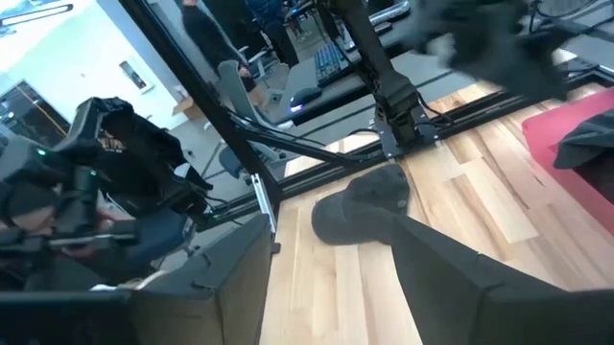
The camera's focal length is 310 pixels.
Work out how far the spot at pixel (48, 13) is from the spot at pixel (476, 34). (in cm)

Estimated: 593.0 cm.

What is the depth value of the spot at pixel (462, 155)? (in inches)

It's roughly 25.0 in from the lens.

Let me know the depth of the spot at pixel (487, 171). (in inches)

22.6 in, roughly.

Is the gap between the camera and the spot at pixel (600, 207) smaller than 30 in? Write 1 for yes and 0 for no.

1

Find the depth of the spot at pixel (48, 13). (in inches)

170.5 in from the camera.

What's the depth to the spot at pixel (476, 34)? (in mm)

Looks like 261 mm.

